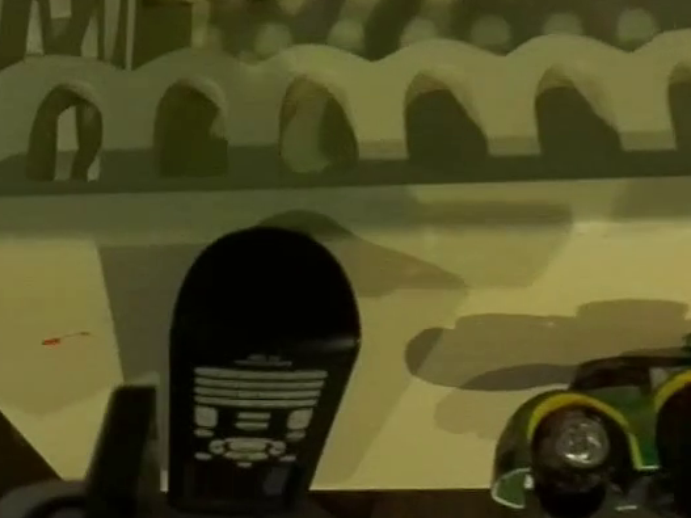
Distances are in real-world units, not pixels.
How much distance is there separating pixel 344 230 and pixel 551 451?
10.7 cm

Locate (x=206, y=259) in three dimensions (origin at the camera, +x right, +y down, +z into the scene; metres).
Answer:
(-0.036, 0.000, 0.244)

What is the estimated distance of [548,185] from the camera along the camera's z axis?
26.4 cm

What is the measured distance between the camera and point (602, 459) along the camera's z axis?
0.307 m

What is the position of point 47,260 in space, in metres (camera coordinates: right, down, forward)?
(-0.083, 0.000, 0.261)

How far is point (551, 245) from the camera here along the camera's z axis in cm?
26.6

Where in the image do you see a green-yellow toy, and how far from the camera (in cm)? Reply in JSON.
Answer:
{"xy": [594, 436], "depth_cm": 30.5}

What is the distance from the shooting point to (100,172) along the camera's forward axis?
0.290m

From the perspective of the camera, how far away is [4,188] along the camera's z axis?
0.933 feet

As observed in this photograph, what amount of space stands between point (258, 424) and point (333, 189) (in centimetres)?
8.8

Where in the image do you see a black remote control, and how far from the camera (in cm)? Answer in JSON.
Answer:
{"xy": [255, 377], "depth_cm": 26.4}

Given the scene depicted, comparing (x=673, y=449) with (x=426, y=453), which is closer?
(x=673, y=449)

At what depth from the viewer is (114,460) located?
12.6 centimetres

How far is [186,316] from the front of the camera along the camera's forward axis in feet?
0.803

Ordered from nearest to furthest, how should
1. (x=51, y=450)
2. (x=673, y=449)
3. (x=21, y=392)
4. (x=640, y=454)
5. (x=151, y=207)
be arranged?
(x=673, y=449) < (x=151, y=207) < (x=640, y=454) < (x=21, y=392) < (x=51, y=450)

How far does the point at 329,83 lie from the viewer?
312 millimetres

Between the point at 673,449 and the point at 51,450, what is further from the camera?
the point at 51,450

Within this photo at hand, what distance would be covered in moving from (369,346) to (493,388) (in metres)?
0.063

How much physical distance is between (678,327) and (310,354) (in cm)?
12.9
